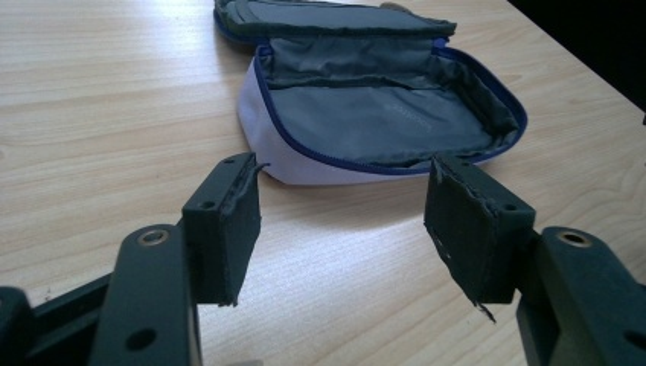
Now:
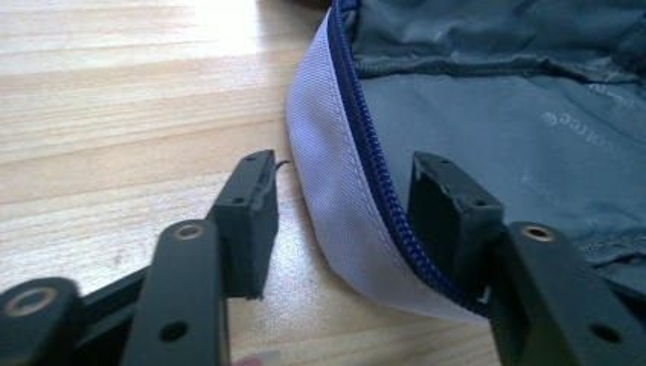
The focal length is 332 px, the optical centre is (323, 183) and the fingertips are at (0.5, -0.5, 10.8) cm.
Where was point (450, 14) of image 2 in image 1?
[324, 55]
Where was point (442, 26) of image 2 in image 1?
[321, 62]
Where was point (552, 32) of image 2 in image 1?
[386, 64]
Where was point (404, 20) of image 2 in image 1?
[299, 59]
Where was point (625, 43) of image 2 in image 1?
[429, 69]
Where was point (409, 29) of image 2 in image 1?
[302, 64]
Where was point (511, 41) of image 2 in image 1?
[364, 69]
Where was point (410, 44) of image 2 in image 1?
[305, 72]
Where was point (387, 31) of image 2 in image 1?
[290, 65]
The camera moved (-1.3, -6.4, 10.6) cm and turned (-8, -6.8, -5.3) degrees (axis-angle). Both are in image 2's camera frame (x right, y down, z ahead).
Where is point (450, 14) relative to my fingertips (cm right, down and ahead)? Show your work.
In image 1: (324, 55)
Lens distortion: small
Without the rotation = (324, 55) rotated by (8, 6.8, 5.3) degrees = (380, -1)
Parallax in x = 380 - 450 = -70 px
Pixels from centre = 380 - 323 = 57 px
Depth = (focal length × move right - pixels from centre × move ahead) / parallax = (332 × (-1.3) - 57 × 10.6) / (-70) = (-431.6 - 604.2) / (-70) = -1035.8 / (-70) = 14.8 cm
Right of the camera ≈ 5.8 cm
Down from the camera ≈ -7.6 cm
Offset = (right, down, depth) - fingertips = (5.8, -7.6, 14.8) - (0.5, -0.5, 10.8) = (5.3, -7.1, 4.0) cm
Between the fingers? no
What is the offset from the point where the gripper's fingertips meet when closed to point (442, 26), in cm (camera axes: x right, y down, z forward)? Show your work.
In image 1: (321, 62)
Lens distortion: small
Without the rotation = (321, 62) rotated by (8, 6.8, 5.3) degrees = (376, 7)
Parallax in x = 376 - 442 = -66 px
Pixels from centre = 376 - 323 = 53 px
Depth = (focal length × move right - pixels from centre × move ahead) / parallax = (332 × (-1.3) - 53 × 10.6) / (-66) = (-431.6 - 561.8) / (-66) = -993.4 / (-66) = 15.1 cm
Right of the camera = (x - centre x) × depth / focal length = (442 - 323) × 15.1 / 332 = 5.4 cm
Down from the camera = (y - centre y) × depth / focal length = (26 - 183) × 15.1 / 332 = -7.1 cm
Offset = (right, down, depth) - fingertips = (5.4, -7.1, 15.1) - (0.5, -0.5, 10.8) = (4.9, -6.6, 4.3) cm
Between the fingers? no
